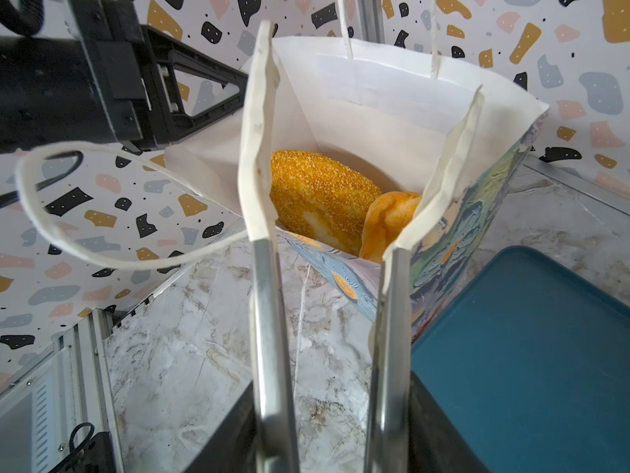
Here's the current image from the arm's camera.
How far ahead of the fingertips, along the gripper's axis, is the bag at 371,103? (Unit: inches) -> The bag at 371,103: 7.2 inches.
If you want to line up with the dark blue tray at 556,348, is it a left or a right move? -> right
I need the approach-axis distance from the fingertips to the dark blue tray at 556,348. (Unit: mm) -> It's 145 millimeters.
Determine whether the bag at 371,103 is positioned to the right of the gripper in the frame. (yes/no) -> Yes
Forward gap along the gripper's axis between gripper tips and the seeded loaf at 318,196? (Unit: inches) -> About 6.6 inches.
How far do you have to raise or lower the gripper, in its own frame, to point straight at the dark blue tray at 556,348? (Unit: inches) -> Move 5.9 inches down.
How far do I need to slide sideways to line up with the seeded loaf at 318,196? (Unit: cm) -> That's 1.2 centimeters left.
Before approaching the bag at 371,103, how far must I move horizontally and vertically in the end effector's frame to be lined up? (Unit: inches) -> Move the gripper 1.3 inches right and 3.1 inches up.
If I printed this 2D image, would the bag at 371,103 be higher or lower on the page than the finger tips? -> The bag at 371,103 is higher in the 2D image.
